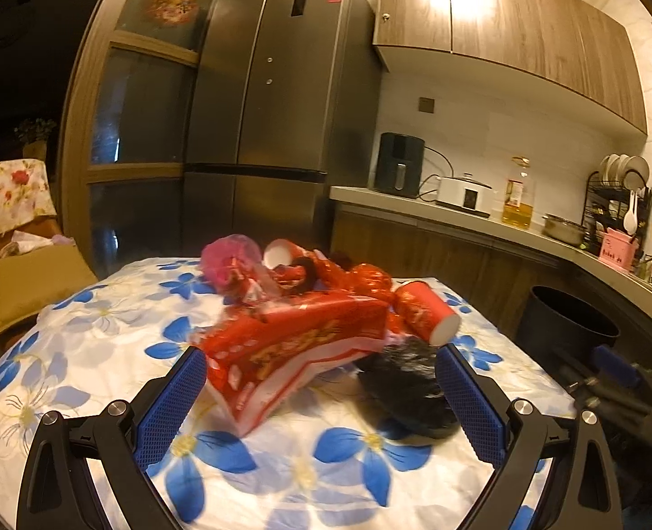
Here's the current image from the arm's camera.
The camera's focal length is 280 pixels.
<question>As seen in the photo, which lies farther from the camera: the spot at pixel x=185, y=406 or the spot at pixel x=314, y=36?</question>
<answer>spot at pixel x=314, y=36</answer>
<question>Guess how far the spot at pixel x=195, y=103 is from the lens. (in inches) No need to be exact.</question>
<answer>41</answer>
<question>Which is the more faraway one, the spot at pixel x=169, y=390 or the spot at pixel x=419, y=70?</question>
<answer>spot at pixel x=419, y=70</answer>
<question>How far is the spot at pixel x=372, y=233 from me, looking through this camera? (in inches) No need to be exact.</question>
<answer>41</answer>
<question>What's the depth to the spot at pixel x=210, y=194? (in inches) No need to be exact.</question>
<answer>44</answer>
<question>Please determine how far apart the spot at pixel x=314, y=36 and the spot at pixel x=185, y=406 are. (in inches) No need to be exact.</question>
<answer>45</answer>
